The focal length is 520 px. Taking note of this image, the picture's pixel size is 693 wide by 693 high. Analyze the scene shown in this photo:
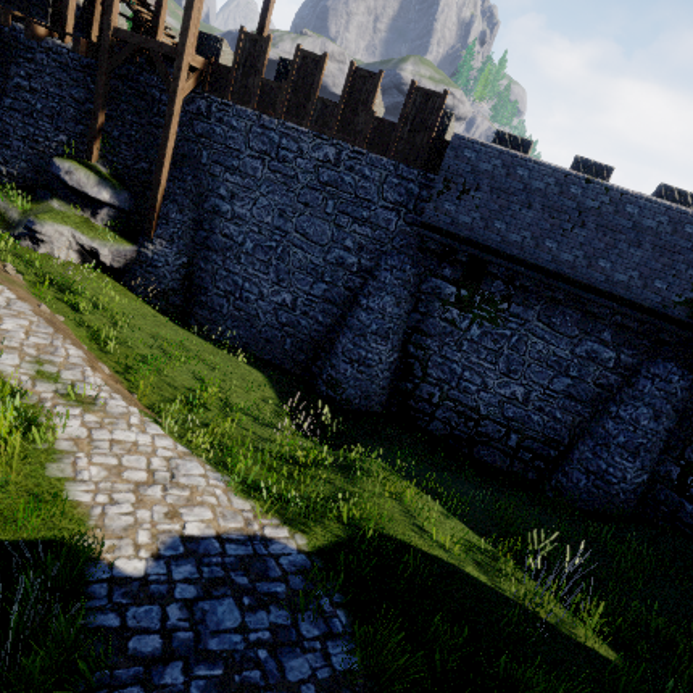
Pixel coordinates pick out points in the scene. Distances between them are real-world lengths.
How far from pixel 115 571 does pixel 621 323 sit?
13.7 meters

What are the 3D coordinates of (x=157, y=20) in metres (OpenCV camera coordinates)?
(-6.67, -11.53, 18.96)

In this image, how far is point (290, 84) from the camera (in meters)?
16.7

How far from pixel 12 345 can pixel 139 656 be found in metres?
6.73

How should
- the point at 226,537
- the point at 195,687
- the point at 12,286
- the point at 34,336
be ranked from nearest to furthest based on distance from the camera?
the point at 195,687 → the point at 226,537 → the point at 34,336 → the point at 12,286

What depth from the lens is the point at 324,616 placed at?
19.9 feet

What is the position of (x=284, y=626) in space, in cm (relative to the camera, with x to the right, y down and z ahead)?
(-70, 318, 576)

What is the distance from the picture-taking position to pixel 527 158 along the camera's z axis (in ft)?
46.6

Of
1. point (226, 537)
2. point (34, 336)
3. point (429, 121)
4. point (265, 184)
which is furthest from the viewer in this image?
point (265, 184)

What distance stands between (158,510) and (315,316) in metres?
11.8

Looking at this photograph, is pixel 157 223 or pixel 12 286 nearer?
pixel 12 286

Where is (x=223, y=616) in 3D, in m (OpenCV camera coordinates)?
(-1.36, 2.98, 5.62)

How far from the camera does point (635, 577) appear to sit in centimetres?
1000

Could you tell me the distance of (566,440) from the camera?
1571cm

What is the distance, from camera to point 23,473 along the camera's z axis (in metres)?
6.68

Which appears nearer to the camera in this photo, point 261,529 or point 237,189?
point 261,529

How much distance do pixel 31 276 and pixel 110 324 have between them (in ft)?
8.51

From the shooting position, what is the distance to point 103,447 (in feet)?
25.4

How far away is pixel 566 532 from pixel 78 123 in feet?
66.5

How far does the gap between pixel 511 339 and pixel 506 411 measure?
2.35 m

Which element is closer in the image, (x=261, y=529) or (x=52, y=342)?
(x=261, y=529)

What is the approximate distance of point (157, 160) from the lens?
17.7m

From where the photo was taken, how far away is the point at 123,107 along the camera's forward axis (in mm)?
18724
